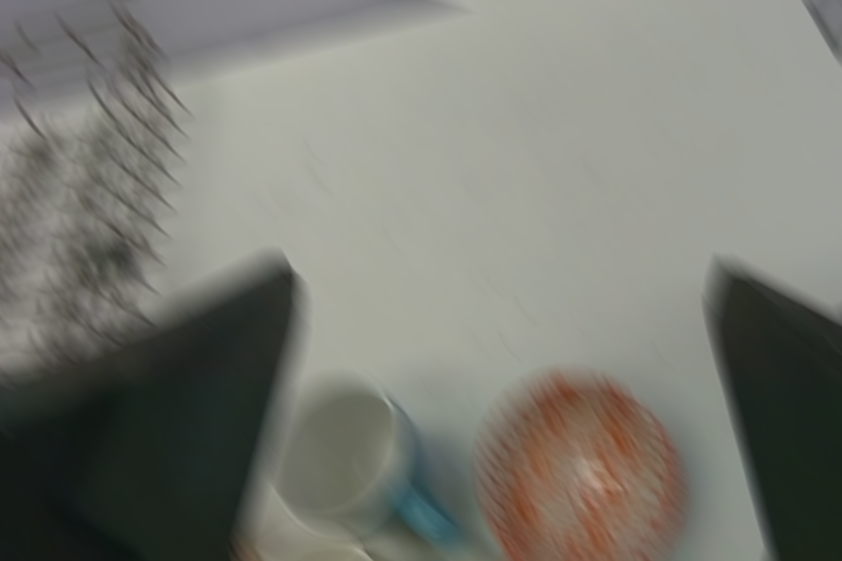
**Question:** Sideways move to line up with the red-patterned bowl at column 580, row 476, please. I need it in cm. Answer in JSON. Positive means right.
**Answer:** {"right_cm": 5}

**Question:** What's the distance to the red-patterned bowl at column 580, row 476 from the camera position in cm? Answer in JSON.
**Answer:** {"answer_cm": 44}

